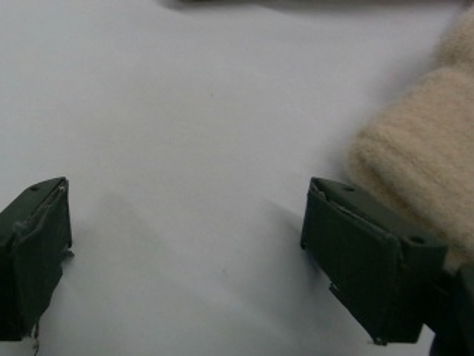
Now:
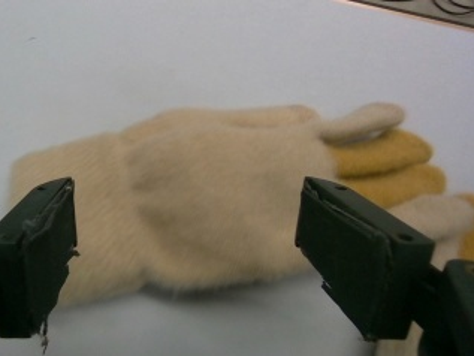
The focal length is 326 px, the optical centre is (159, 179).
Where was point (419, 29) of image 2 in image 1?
out of view
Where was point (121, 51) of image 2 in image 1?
out of view
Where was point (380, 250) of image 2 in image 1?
on the gripper
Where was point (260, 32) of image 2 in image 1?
out of view
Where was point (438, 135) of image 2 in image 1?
out of view
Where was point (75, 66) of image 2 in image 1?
out of view
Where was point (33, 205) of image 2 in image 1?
on the gripper
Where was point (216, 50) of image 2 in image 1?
out of view
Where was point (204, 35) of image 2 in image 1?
out of view
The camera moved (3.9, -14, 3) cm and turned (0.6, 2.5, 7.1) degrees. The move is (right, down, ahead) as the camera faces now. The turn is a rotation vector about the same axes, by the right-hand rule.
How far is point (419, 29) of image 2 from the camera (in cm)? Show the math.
In image 1: out of view, so can't triangulate
Depth: about 22.2 cm
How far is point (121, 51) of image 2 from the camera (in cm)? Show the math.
In image 1: out of view, so can't triangulate
Depth: about 21.7 cm
